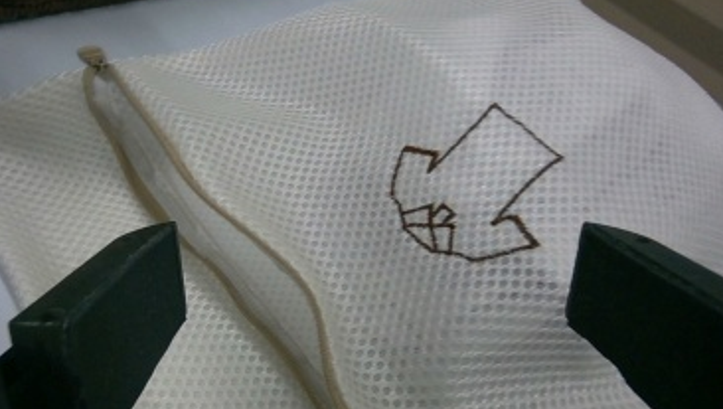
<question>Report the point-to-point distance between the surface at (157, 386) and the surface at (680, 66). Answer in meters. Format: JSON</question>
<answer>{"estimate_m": 1.488}</answer>
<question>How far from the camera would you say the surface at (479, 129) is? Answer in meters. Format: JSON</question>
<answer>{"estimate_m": 0.172}</answer>
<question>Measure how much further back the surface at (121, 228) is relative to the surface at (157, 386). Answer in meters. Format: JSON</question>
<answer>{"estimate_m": 0.034}</answer>
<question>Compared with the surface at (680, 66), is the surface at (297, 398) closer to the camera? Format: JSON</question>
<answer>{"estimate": true}</answer>
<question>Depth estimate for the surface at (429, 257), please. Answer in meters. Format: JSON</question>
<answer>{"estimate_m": 0.155}</answer>
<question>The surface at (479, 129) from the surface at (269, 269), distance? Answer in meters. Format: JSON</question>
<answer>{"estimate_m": 0.097}</answer>
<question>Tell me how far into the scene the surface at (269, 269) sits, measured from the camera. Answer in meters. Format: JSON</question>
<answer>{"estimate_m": 0.154}</answer>
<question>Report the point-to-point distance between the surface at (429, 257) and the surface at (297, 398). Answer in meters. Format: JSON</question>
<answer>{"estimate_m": 0.069}</answer>
